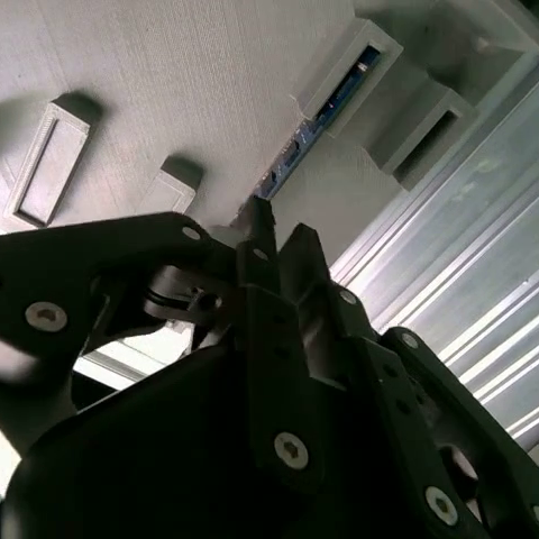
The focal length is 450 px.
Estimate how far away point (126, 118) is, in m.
0.18
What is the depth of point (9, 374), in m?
0.07
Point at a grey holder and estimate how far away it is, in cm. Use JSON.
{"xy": [71, 117], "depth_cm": 16.7}
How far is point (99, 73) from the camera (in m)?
0.17
